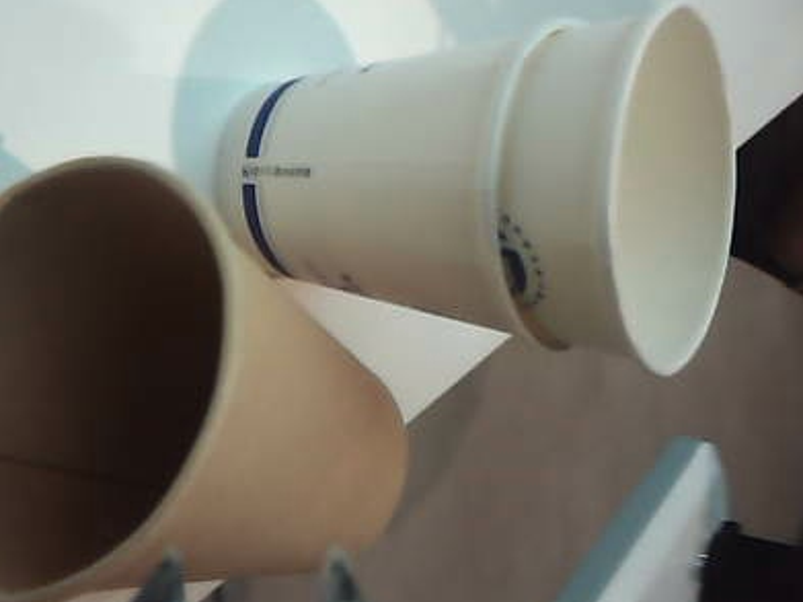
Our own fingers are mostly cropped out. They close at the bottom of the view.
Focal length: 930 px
[request] The brown paper cup sits on which side of the fingers, left or right? Tell me briefly.
[reply] Easy: left.
[request] Would moving the gripper 5 centimetres in its pointing direction leave it still before the brown paper cup?
[reply] Yes.
